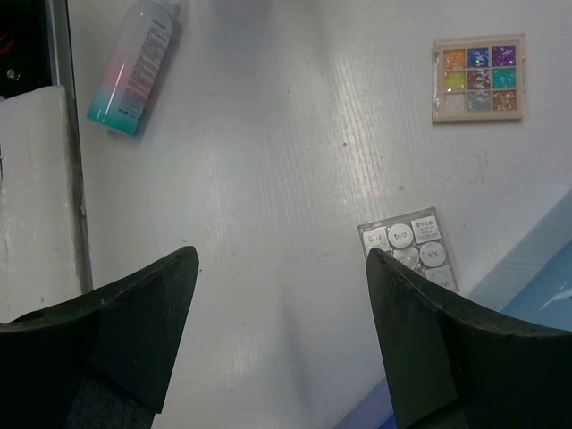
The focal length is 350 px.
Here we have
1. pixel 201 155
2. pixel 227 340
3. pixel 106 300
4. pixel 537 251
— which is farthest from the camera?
pixel 201 155

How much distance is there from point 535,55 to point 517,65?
0.059ft

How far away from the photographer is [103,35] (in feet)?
1.28

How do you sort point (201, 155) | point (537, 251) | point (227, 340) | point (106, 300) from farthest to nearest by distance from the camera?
1. point (201, 155)
2. point (227, 340)
3. point (537, 251)
4. point (106, 300)

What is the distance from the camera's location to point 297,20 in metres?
0.34

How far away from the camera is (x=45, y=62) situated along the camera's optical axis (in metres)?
0.40

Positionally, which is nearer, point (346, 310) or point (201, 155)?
point (346, 310)

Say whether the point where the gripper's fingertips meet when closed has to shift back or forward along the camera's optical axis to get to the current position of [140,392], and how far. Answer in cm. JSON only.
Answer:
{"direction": "back", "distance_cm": 5.1}

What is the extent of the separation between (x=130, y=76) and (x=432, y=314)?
1.141ft

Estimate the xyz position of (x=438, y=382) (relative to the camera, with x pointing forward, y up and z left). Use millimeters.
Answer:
(77, -37, -32)

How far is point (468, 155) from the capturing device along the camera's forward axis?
292mm

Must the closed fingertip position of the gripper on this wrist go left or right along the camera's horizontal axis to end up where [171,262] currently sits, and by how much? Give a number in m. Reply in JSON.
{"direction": "left", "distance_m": 0.037}

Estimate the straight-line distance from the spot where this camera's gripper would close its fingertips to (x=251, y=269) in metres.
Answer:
0.18

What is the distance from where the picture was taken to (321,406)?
296mm

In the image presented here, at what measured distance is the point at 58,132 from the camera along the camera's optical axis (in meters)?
0.38

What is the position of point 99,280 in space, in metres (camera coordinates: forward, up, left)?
(0.358, -0.070, 0.200)

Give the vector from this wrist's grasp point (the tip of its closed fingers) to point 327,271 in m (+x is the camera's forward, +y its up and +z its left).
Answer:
(0.158, -0.033, -0.035)

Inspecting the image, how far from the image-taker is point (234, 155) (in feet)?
1.11

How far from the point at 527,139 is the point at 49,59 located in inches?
19.56

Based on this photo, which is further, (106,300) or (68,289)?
(68,289)

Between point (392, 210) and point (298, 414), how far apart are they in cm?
19.3

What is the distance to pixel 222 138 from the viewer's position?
1.128ft

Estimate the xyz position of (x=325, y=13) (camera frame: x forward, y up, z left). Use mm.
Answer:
(333, 190, -30)

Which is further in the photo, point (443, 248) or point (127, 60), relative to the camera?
point (127, 60)

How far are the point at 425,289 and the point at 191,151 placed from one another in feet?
0.98

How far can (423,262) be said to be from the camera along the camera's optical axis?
0.28 m

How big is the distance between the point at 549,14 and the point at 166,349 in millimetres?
373
